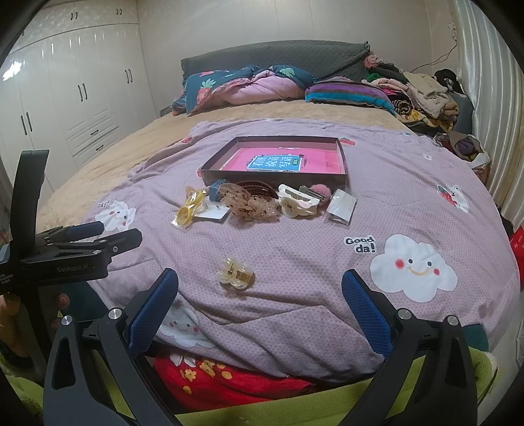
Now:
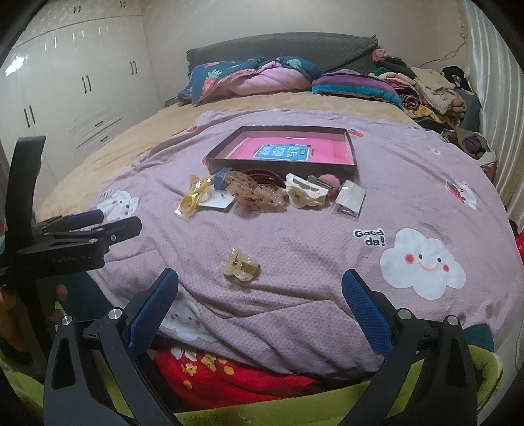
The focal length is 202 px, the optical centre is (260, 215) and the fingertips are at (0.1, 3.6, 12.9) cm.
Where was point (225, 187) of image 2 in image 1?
[220, 198]
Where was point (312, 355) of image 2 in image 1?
[307, 358]
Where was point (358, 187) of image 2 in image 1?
[349, 196]
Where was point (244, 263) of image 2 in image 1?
[239, 272]
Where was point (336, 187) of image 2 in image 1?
[327, 197]
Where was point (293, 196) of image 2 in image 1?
[286, 206]
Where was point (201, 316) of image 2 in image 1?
[199, 322]
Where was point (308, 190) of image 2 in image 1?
[300, 201]
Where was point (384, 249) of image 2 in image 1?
[374, 256]
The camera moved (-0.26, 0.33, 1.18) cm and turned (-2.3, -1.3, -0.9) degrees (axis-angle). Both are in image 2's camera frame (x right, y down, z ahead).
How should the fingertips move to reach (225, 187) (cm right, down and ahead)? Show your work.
Same point in image 1: (220, 198)
Lens distortion: small
Without the rotation = (220, 198) rotated by (2.3, 1.3, 0.9) degrees = (225, 189)
Disparity in y = 189 - 187 = 2 px, too small to triangulate
Estimated depth ≈ 36.2 cm
Right of the camera ≈ -6.4 cm
Down from the camera ≈ -5.1 cm
Offset = (right, down, depth) - fingertips = (-6.4, -5.1, 36.2) - (0.1, 3.6, 12.9) = (-6.5, -8.7, 23.3) cm
Between the fingers? no
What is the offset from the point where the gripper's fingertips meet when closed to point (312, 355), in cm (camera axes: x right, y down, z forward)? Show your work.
Same point in image 1: (307, 358)
Lens distortion: too large to triangulate
Estimated depth ≈ 19.1 cm
Right of the camera ≈ 6.3 cm
Down from the camera ≈ 16.6 cm
Offset = (right, down, depth) - fingertips = (6.3, 16.6, 19.1) - (0.1, 3.6, 12.9) = (6.2, 13.0, 6.2) cm
Between the fingers? no
